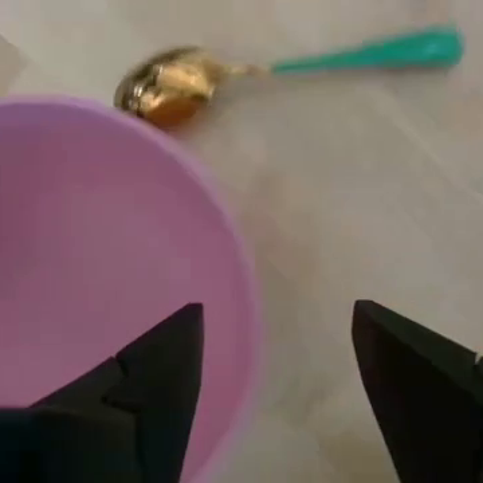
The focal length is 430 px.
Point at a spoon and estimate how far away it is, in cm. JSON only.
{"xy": [167, 89], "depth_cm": 19.3}
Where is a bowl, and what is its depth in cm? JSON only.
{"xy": [28, 232], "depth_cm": 17.9}
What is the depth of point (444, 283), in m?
0.20
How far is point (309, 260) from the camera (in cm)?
20.8
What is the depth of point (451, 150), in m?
0.21
